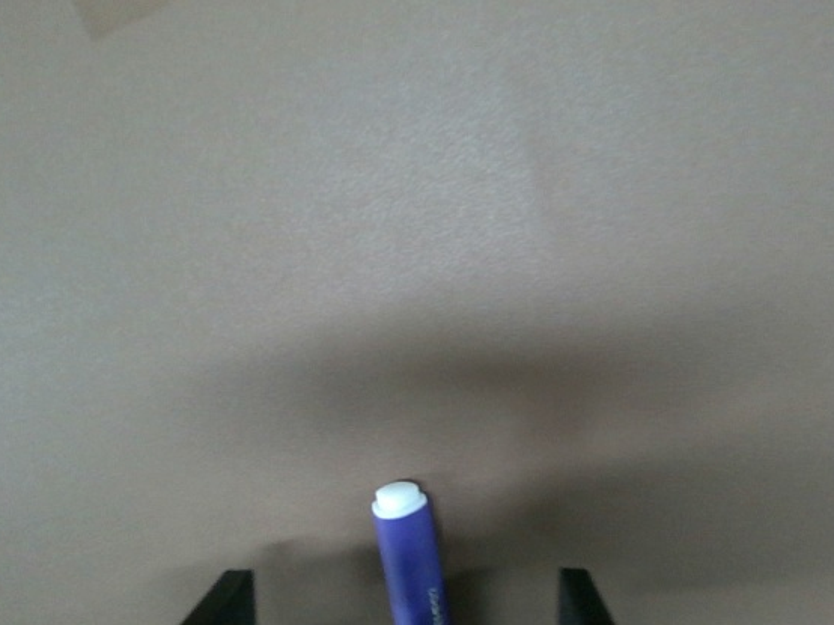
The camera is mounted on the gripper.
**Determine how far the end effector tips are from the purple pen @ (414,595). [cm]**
approx. 0.7 cm

